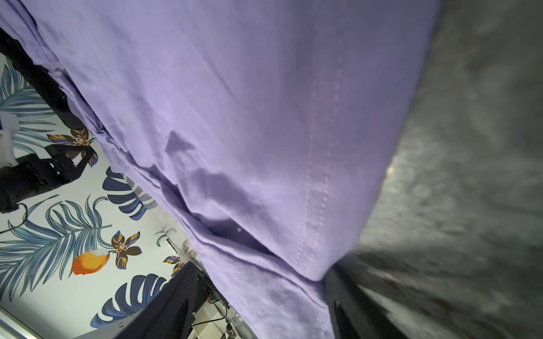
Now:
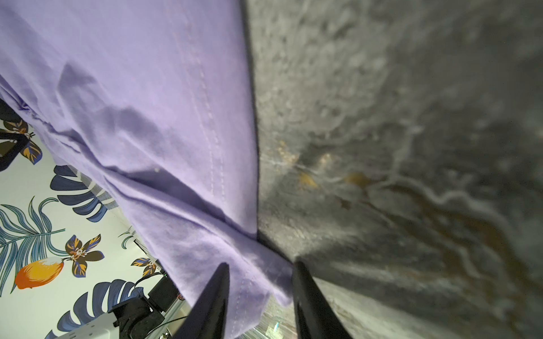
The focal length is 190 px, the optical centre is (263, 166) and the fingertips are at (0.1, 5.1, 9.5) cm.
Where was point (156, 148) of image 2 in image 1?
[242, 218]
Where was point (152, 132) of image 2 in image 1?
[240, 203]
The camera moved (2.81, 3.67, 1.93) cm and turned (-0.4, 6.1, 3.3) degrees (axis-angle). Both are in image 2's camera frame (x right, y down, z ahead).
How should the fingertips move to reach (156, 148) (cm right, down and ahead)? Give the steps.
Match in image 1: (242, 218)
Lens distortion: small, but non-square pixels can throw off triangulation
Estimated depth ≈ 8.3 cm
Right of the camera = (x - centre x) × depth / focal length = (156 - 263) × 8.3 / 190 = -4.7 cm
Down from the camera = (y - centre y) × depth / focal length = (148 - 166) × 8.3 / 190 = -0.8 cm
From the fingertips = (right, down, depth) - fingertips = (-4.7, -0.8, 8.3) - (0.1, 5.1, 9.5) = (-4.8, -5.9, -1.2) cm
Is that point where the fingertips would close? no
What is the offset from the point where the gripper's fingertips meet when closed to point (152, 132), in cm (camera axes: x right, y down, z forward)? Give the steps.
Match in image 1: (240, 203)
Lens distortion: small, but non-square pixels can throw off triangulation
Estimated depth ≈ 7.9 cm
Right of the camera = (x - centre x) × depth / focal length = (152 - 263) × 7.9 / 190 = -4.6 cm
Down from the camera = (y - centre y) × depth / focal length = (132 - 166) × 7.9 / 190 = -1.4 cm
From the fingertips = (right, down, depth) - fingertips = (-4.6, -1.4, 7.9) - (0.1, 5.1, 9.5) = (-4.7, -6.5, -1.6) cm
Is that point where the fingertips would close? no
